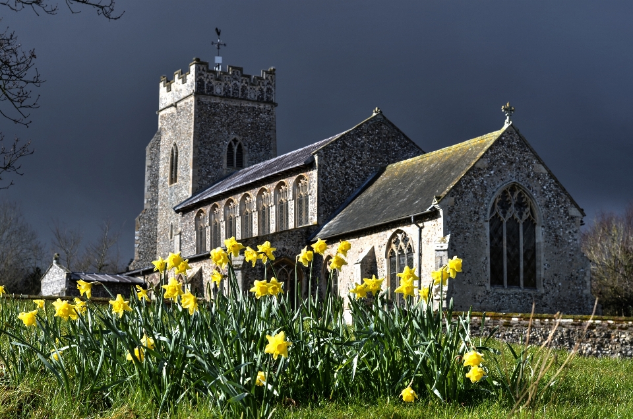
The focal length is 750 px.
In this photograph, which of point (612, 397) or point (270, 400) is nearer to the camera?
point (270, 400)

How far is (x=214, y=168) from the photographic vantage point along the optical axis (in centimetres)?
4559

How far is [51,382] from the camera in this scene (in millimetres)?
7969

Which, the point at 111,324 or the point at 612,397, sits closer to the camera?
the point at 111,324

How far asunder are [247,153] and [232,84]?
14.7ft

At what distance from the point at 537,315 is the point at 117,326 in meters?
11.2

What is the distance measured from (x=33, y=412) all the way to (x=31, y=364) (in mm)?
1139

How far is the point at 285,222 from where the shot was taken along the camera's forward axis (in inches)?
1305

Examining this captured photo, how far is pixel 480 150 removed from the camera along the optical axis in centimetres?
2514

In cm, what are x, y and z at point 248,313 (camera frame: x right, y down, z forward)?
(-69, 105, 754)

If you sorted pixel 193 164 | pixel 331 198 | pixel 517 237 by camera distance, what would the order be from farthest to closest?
pixel 193 164
pixel 331 198
pixel 517 237

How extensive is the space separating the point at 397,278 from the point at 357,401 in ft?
57.2

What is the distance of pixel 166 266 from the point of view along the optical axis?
8.38 metres

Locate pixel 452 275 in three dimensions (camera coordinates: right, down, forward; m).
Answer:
(1.44, 0.70, 7.91)

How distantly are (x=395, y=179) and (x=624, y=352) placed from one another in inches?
575

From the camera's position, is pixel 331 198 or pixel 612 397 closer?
pixel 612 397

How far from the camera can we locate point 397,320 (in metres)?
8.27

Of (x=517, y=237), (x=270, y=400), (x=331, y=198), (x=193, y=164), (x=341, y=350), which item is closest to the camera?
(x=270, y=400)

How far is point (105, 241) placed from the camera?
67.2 meters

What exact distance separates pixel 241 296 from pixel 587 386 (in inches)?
179

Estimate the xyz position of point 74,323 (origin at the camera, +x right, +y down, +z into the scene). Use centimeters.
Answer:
(-262, 123, 805)

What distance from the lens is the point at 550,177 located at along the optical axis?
2520 cm

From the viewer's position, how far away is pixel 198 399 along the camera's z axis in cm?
712
